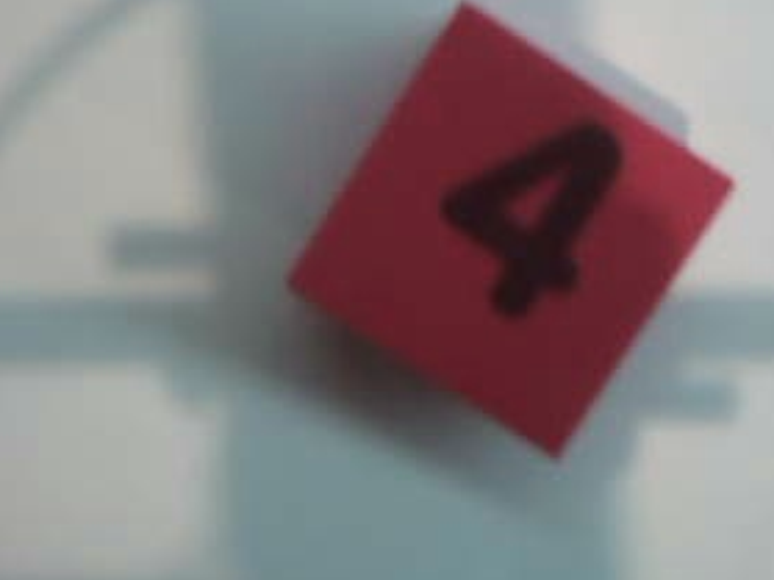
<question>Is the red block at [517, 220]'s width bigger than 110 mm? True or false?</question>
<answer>false</answer>
